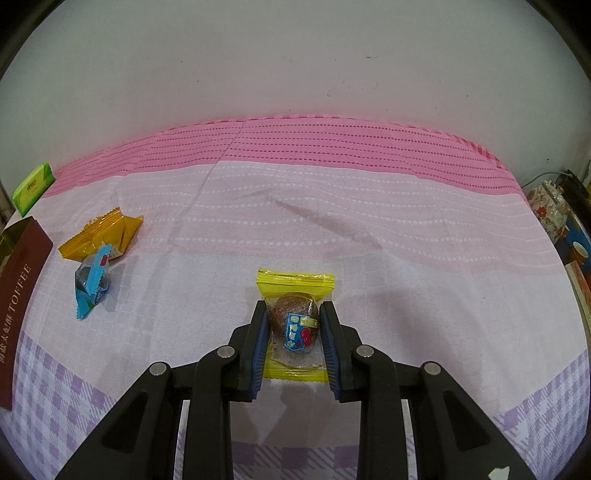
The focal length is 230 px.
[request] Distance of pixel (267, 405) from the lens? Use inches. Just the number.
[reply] 3.6
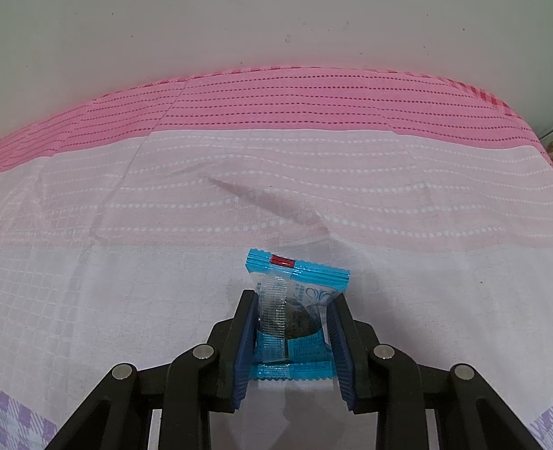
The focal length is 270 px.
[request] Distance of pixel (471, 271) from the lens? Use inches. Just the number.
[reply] 5.2
